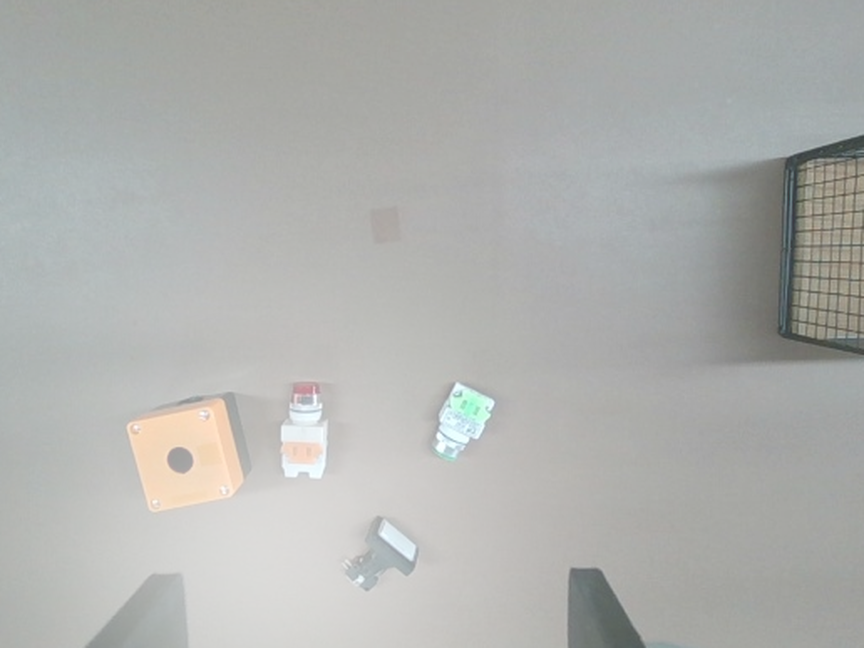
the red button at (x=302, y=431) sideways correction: 93mm to the left
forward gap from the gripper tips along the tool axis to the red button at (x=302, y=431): 388mm
